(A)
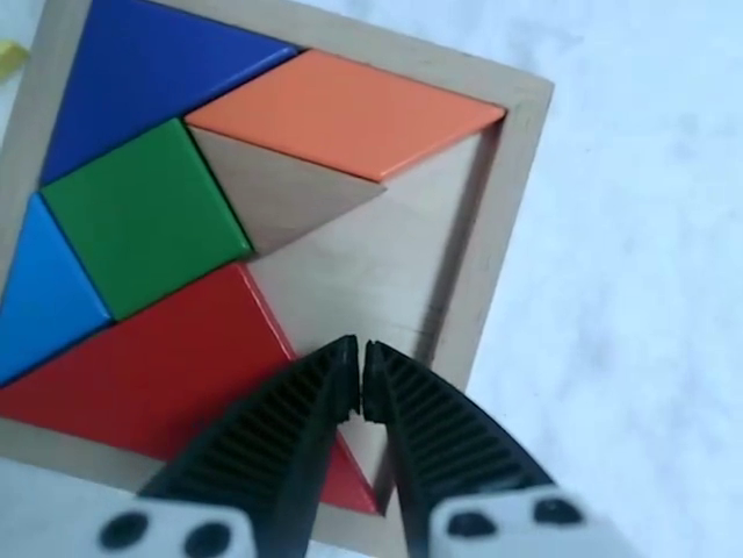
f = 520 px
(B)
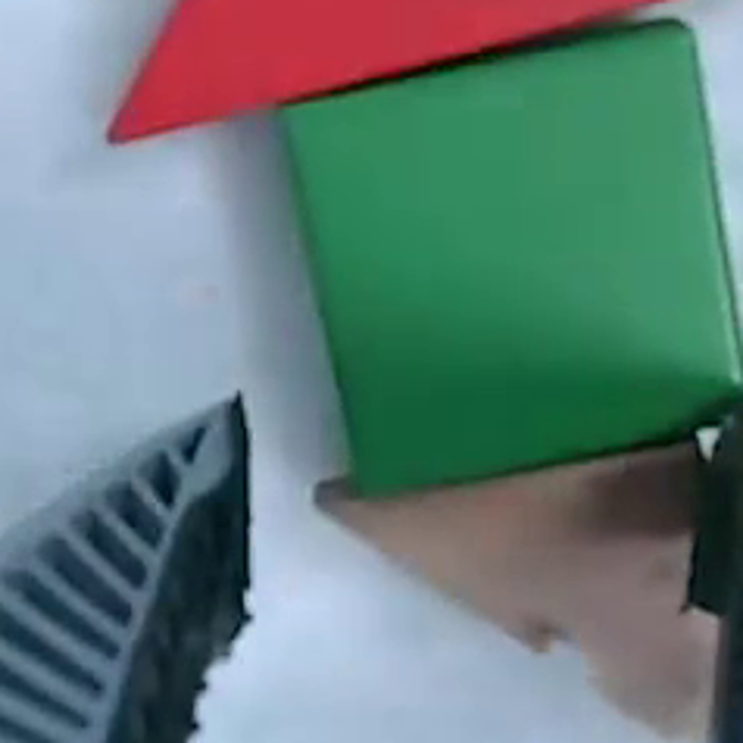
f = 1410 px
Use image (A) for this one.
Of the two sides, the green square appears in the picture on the left.
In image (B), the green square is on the right.
